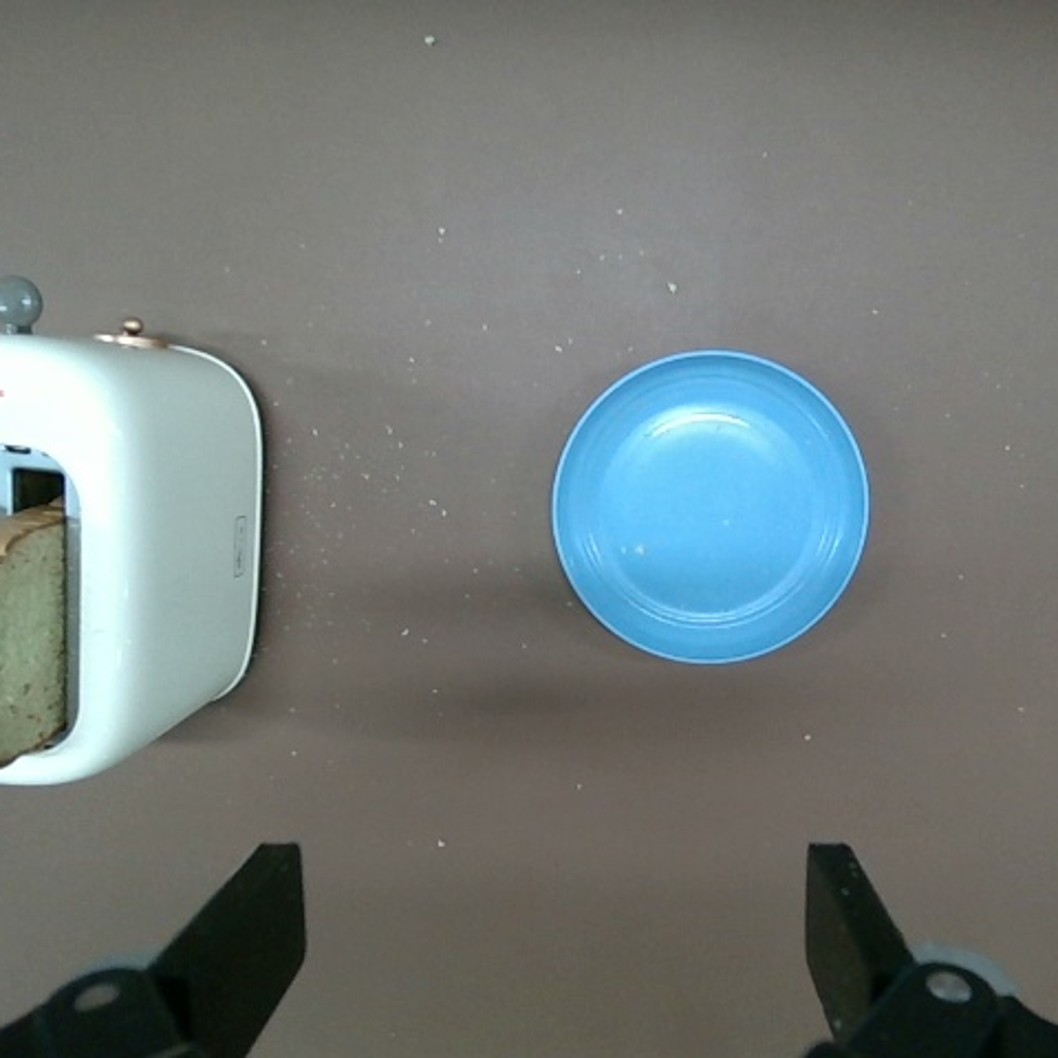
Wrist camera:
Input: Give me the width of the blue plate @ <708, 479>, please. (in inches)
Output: To fit around the blue plate @ <708, 479>, the fingers should spread 7.8in.
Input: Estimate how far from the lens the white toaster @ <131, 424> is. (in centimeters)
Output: The camera sees the white toaster @ <131, 424> at a depth of 40.7cm.
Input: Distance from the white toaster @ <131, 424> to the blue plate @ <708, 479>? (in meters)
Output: In the real scene, the blue plate @ <708, 479> and the white toaster @ <131, 424> are separated by 0.327m, point to point.
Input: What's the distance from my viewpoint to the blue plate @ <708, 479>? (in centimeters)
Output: Looking through the camera, the blue plate @ <708, 479> is about 55.1cm away.
